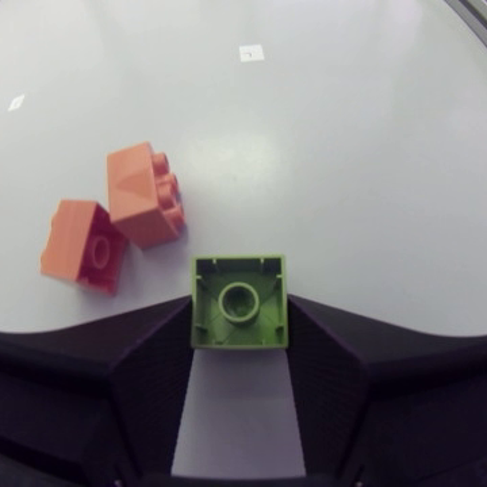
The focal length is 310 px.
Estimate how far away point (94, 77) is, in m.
0.188
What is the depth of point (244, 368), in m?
0.108
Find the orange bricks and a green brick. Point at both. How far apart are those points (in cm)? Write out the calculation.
Orange bricks: pixel (144, 194), depth ≈ 10.6 cm
Green brick: pixel (240, 298), depth ≈ 10.4 cm
Gap in the image plane ≈ 5.0 cm
Depth gap = 10.6 - 10.4 = 0.2 cm
Distance = sqrt(gap in the image plane^2 + depth gap^2) = sqrt(5.0^2 + 0.2^2) = 5.0 cm
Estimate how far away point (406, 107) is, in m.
0.152
